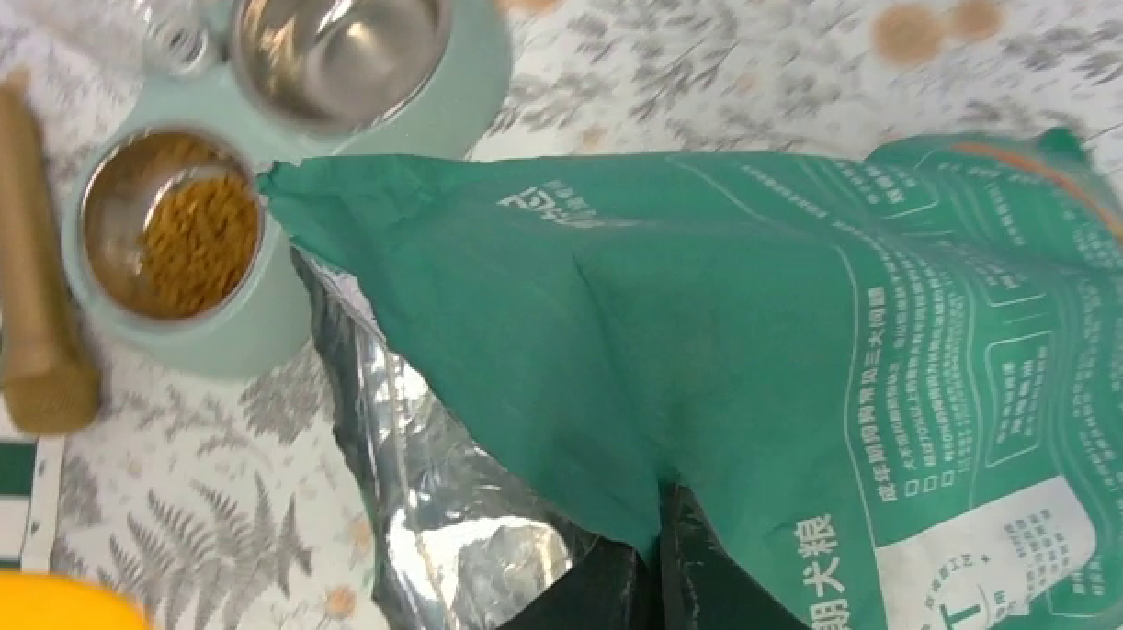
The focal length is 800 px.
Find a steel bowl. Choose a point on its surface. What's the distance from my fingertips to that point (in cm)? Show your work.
Where the fingertips would meet: pixel (659, 505), depth ≈ 14.9 cm
Steel bowl: pixel (339, 30), depth ≈ 47.5 cm
Ahead = object depth − fingertip depth = 47.5 − 14.9 = 32.6 cm
Right of the fingertips ≈ -19.5 cm
Down from the fingertips ≈ -24.6 cm
Distance = √(ahead² + right² + down²) = √(32.6² + (-19.5)² + (-24.6)²) = 45.3 cm
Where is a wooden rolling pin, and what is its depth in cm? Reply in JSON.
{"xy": [46, 375], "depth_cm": 46.1}
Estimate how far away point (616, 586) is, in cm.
9.5
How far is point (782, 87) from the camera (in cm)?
46.6
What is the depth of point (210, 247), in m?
0.47
